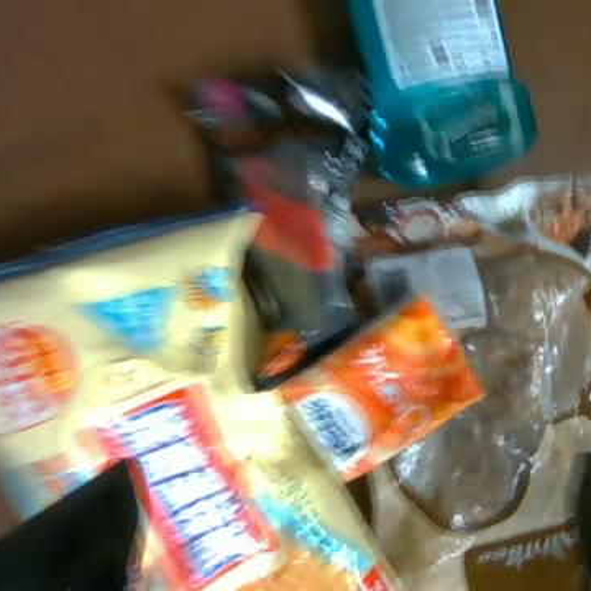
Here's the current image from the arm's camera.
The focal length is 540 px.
how long is the thing, the small orange packet
(in centimetres) -> 7
I'd like to know the width of the small orange packet. (in centimetres) -> 5
How far into the scene is the small orange packet, counting from the camera, in centimetres? -> 22
